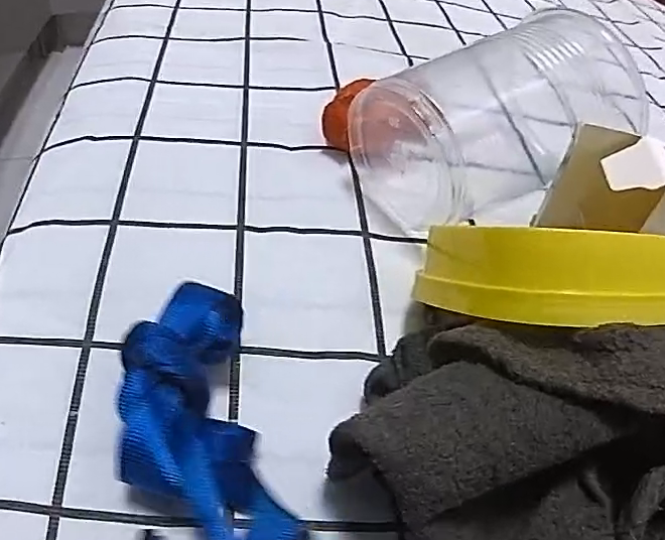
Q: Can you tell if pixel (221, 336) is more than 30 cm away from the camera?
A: no
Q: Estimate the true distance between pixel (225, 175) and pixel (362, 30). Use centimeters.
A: 15.6 cm
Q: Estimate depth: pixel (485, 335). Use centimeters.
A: 12.7 cm
